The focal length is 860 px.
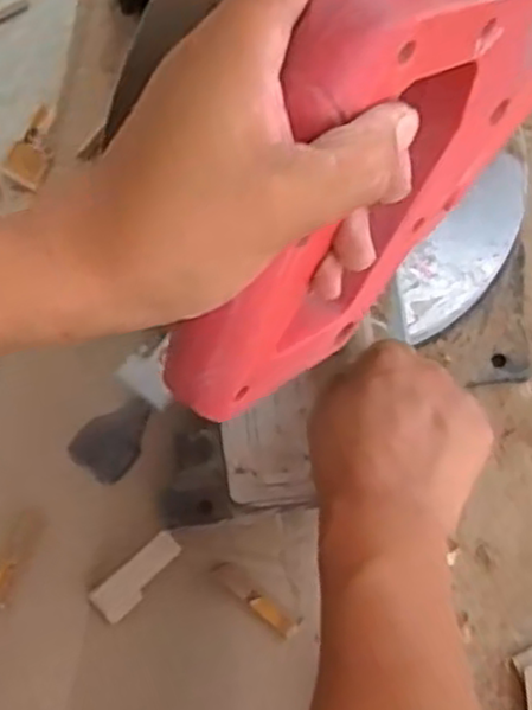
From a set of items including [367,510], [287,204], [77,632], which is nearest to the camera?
[287,204]

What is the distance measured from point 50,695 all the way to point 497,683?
0.307 metres

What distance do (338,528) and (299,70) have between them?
207 mm

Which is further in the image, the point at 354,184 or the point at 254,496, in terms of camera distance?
the point at 254,496

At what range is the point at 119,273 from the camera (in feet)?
0.880

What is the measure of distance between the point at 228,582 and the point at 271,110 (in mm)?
397

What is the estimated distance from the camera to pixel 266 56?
26.2 centimetres

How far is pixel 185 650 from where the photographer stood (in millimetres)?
578

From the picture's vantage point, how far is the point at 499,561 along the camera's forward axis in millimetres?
586

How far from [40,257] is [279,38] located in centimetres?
9.6

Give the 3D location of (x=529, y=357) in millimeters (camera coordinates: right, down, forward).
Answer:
(192, 2, 617)

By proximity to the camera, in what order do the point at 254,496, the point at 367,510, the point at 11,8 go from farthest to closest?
1. the point at 11,8
2. the point at 254,496
3. the point at 367,510

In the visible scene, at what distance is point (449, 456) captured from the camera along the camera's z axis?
0.418 meters

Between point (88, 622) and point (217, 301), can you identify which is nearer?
point (217, 301)

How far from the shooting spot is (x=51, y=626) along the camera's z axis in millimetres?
589

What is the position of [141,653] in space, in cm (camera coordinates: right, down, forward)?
(-8.6, 20.6, 58.1)

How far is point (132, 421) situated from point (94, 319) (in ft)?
0.910

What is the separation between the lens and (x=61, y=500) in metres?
0.599

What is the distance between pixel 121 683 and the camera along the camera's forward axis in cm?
57.7

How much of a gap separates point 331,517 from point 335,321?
9.3 centimetres

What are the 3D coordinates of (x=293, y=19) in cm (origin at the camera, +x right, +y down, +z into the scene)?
(0.8, -9.9, 26.5)

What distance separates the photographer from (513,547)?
587 millimetres

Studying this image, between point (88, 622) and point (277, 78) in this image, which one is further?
point (88, 622)
